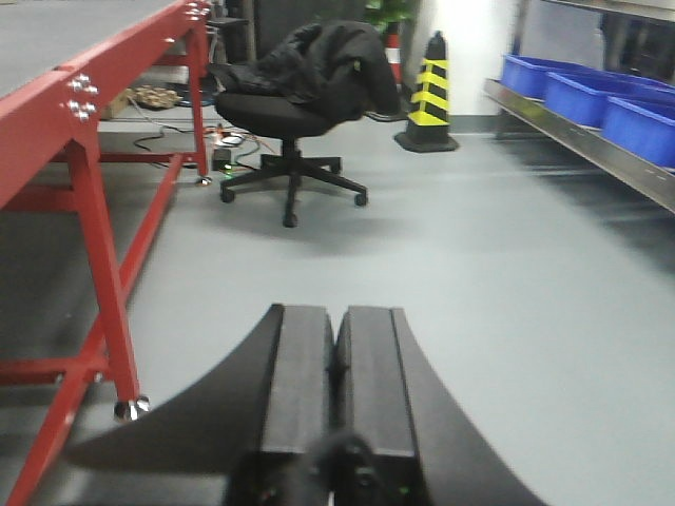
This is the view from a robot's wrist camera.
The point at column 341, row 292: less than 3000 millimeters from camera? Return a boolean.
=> true
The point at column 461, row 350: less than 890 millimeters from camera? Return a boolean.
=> false
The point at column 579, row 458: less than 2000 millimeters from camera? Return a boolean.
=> true
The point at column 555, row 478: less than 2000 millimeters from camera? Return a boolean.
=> true
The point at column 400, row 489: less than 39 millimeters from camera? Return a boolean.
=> false
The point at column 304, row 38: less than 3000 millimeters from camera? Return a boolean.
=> true
